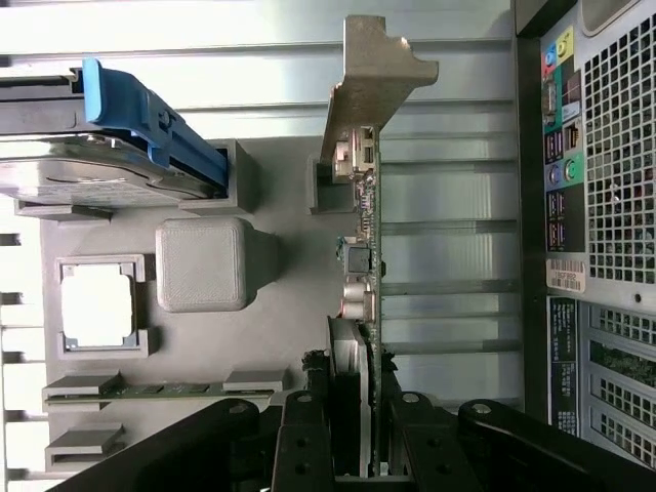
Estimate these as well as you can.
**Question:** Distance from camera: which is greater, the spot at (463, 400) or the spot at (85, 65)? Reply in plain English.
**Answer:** Comparing the spot at (463, 400) with the spot at (85, 65), the object at greater depth is the spot at (463, 400).

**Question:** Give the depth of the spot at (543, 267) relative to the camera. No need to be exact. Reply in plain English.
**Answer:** The camera is separated from the spot at (543, 267) by 0.25 m.

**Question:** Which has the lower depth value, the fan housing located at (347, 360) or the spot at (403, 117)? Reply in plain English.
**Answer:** When the fan housing located at (347, 360) and the spot at (403, 117) are compared by distance to the camera, the closer is the fan housing located at (347, 360).

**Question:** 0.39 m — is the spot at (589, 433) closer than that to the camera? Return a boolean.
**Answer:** true

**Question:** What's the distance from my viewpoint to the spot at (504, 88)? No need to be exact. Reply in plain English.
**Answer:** The spot at (504, 88) appears at a camera distance of 0.26 m.

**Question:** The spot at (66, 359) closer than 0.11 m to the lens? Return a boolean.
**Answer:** false

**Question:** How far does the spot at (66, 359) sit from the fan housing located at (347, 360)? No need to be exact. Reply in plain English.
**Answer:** The distance from the fan housing located at (347, 360) to the spot at (66, 359) is 0.21 m.

